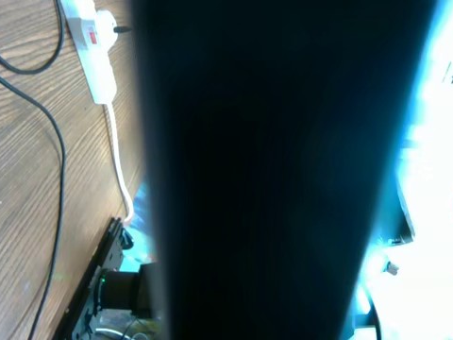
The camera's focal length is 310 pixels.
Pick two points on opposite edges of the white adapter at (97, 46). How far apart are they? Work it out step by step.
Actual size ≈ 6.1 cm
Endpoints: (78, 53), (113, 42)
Apparent size = √((113 − 78)² + (53 − 42)²) = 37 px
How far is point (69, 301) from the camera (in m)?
0.478
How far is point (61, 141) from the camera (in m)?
0.452
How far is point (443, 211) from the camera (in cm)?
109.6
